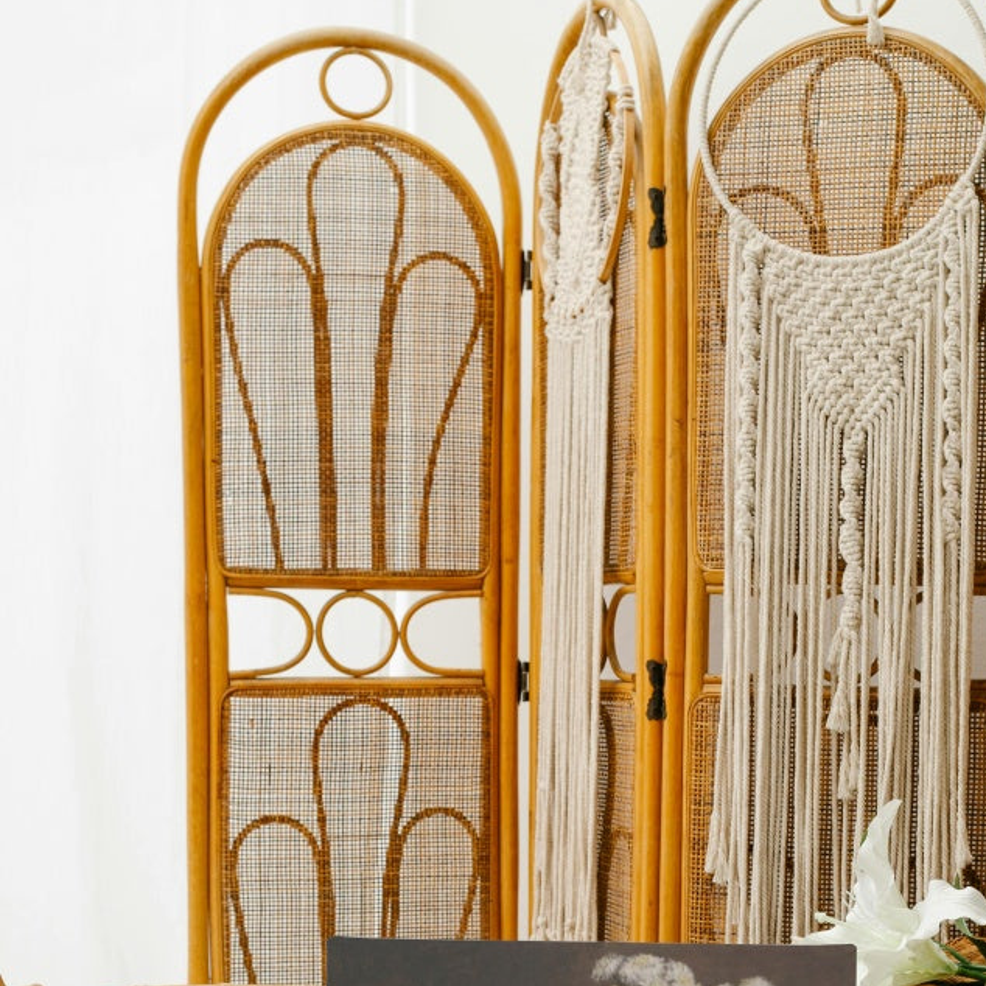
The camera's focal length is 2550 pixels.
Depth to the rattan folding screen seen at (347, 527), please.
10.5 ft
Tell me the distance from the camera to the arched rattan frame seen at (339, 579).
10.5 ft
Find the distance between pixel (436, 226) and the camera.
10.5 ft
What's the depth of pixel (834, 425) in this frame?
9.2 ft
